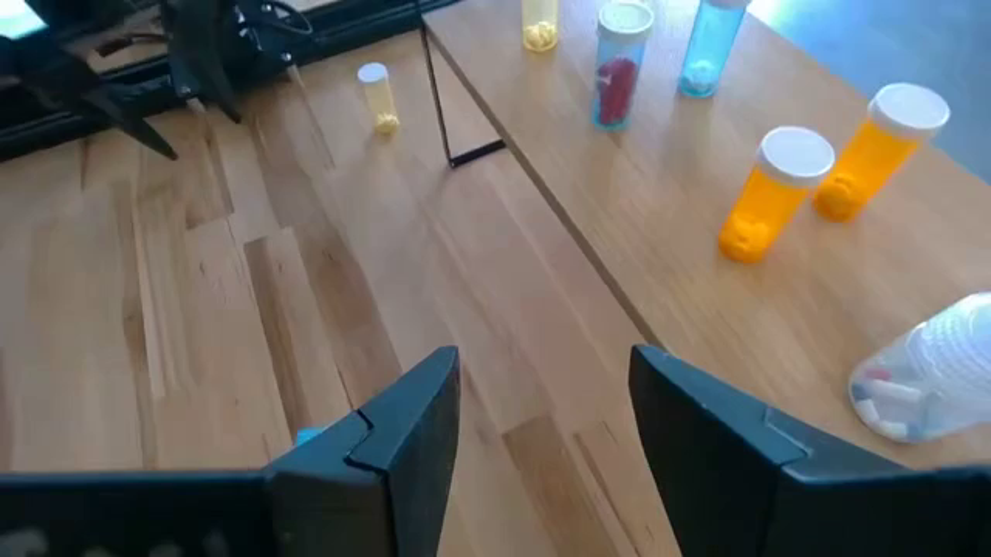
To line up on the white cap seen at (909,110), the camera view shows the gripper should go up.
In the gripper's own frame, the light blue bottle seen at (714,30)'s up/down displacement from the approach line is 8.7cm up.
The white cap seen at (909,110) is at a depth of 19.7cm.
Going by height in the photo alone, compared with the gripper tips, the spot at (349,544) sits lower.
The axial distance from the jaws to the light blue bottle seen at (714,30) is 19.4cm.
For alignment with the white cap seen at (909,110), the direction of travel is right.
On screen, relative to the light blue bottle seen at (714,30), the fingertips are lower.
